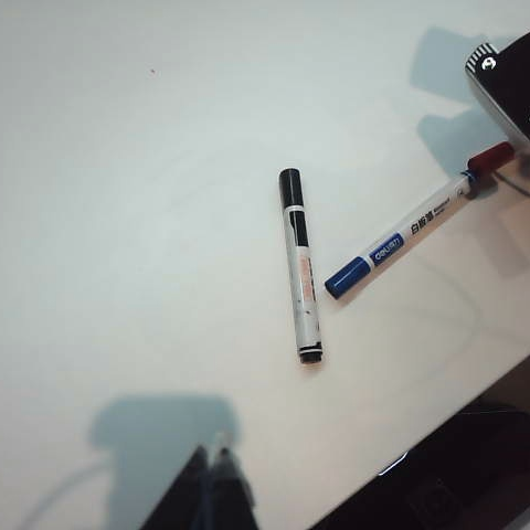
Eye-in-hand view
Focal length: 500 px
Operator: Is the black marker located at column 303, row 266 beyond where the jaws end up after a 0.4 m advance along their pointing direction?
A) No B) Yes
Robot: A) No
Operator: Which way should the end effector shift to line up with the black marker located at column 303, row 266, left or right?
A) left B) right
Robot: B) right
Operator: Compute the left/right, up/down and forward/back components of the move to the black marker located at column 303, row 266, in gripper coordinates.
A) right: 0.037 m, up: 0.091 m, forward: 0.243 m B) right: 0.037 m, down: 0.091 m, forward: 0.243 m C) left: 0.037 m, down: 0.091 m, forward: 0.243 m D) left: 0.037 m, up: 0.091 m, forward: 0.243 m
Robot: B) right: 0.037 m, down: 0.091 m, forward: 0.243 m
